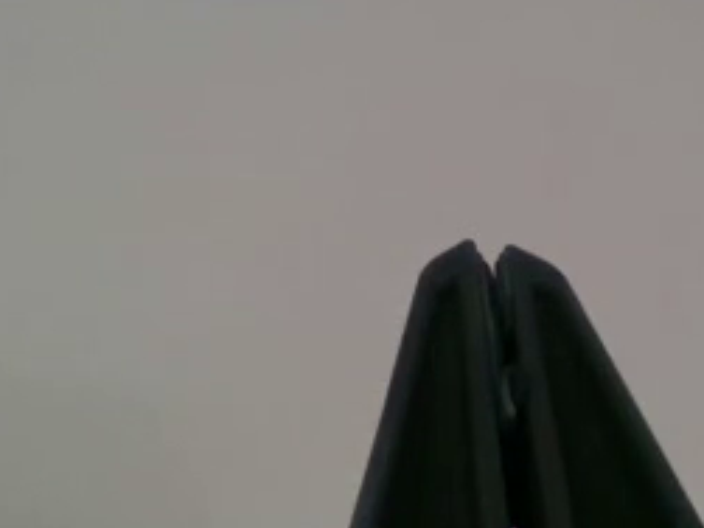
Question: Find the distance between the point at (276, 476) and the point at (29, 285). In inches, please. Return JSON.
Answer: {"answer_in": 5.0}

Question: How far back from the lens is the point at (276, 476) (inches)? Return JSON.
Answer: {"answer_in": 11.2}

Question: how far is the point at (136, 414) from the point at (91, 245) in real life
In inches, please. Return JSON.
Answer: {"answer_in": 3.3}

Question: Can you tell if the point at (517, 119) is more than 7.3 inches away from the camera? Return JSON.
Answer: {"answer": true}

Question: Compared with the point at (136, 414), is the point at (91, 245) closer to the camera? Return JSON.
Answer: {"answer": false}

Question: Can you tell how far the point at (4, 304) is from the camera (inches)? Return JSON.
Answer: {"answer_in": 13.4}

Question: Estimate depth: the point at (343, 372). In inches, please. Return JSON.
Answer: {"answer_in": 12.2}

